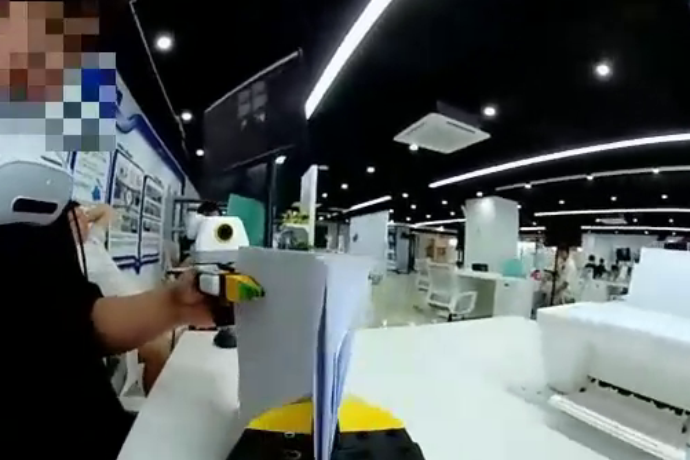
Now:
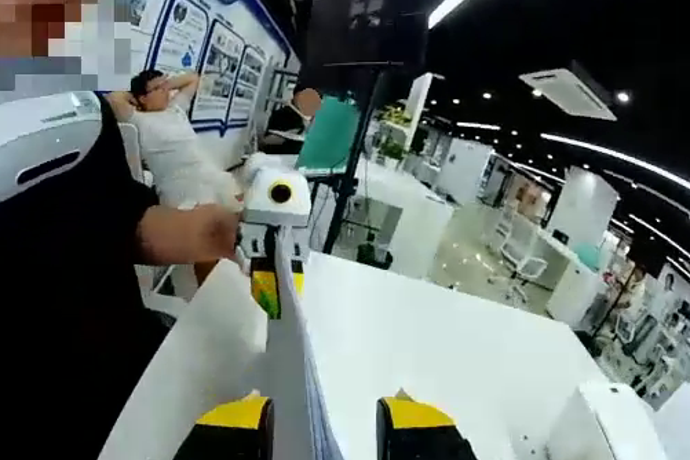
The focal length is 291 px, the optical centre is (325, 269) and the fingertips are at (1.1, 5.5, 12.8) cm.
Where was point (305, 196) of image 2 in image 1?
[244, 233]
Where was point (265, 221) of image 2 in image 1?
[215, 260]
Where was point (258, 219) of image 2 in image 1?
[209, 259]
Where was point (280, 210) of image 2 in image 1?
[226, 247]
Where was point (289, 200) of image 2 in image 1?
[233, 236]
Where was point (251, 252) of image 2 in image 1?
[209, 290]
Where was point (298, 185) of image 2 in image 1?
[237, 223]
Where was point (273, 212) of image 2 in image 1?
[221, 251]
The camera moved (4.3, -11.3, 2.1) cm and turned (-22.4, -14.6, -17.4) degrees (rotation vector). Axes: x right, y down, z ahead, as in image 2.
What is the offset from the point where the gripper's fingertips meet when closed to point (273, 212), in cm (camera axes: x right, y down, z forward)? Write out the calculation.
In image 1: (221, 251)
Lens distortion: small
With the camera's turn undone = (221, 251) rotated by (22.4, 14.6, 17.4) degrees = (320, 111)
Disparity in y = 111 - 212 = -101 px
Pixels from centre = 111 - 269 = -158 px
Depth = (focal length * move down - pixels from centre * move ahead) / disparity = (291 * (-11.3) - (-158) * 2.1) / (-101) = (-3288.3 - (-331.8)) / (-101) = -2956.5 / (-101) = 29.3 cm
Right of the camera = (x - centre x) * depth / focal length = (273 - 325) * 29.3 / 291 = -5.2 cm
Down from the camera = (y - centre y) * depth / focal length = (212 - 269) * 29.3 / 291 = -5.7 cm
From the fingertips = (right, down, depth) - fingertips = (-5.2, -5.7, 29.3) - (1.1, 5.5, 12.8) = (-6.3, -11.2, 16.5) cm
If I closed now, would that point be between the fingertips? no
